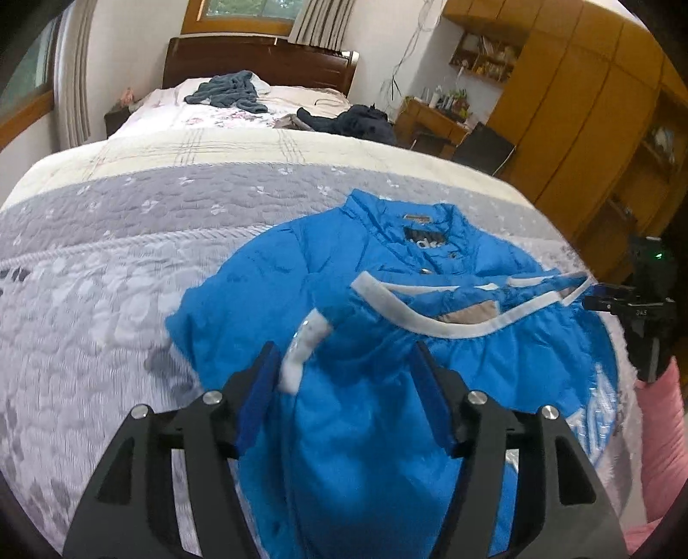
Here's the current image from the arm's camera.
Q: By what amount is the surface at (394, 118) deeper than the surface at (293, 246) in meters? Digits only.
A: 2.301
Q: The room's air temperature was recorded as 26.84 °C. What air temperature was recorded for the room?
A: 26.84 °C
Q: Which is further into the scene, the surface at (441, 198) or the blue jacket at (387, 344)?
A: surface at (441, 198)
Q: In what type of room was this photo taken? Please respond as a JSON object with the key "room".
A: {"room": "bedroom"}
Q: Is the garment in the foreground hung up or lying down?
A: Lying down
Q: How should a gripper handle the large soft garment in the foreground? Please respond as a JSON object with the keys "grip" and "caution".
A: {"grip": "pinch a fold of the fabric gently but firmly", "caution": "lift slowly and avoid snagging or tearing the fabric"}
